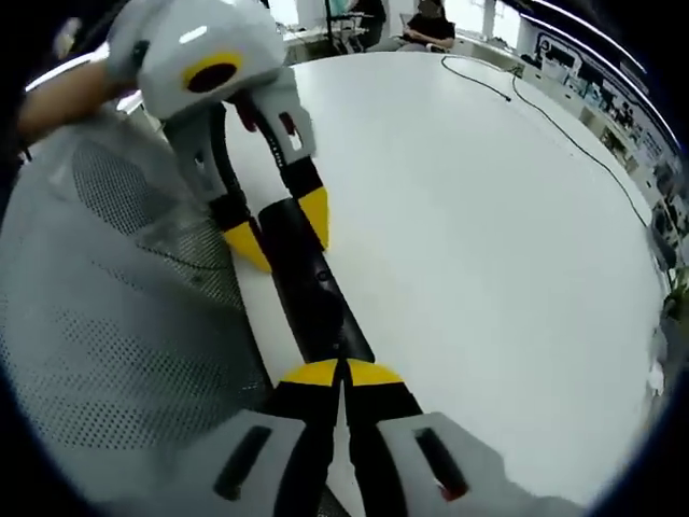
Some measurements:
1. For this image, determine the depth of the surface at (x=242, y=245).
The surface at (x=242, y=245) is at a depth of 13.8 cm.
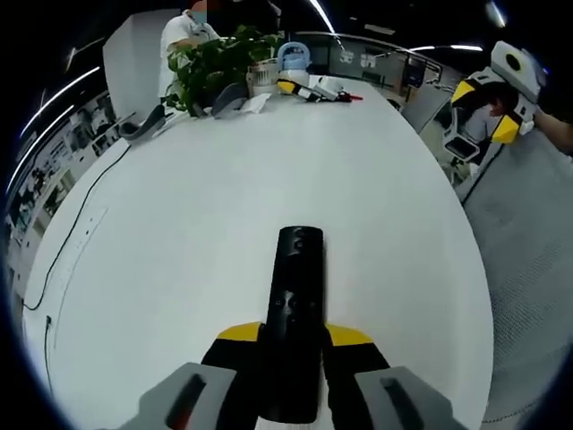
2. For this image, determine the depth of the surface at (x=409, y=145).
The surface at (x=409, y=145) is at a depth of 30.7 cm.
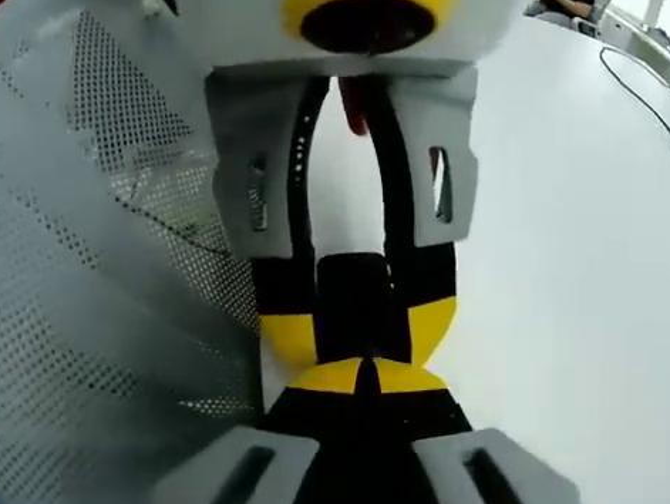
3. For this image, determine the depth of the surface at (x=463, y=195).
The surface at (x=463, y=195) is at a depth of 9.2 cm.
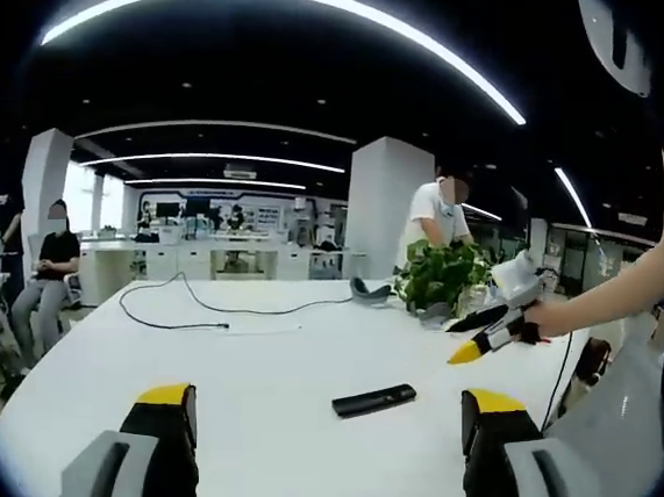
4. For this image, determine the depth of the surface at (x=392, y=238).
The surface at (x=392, y=238) is at a depth of 321.5 cm.
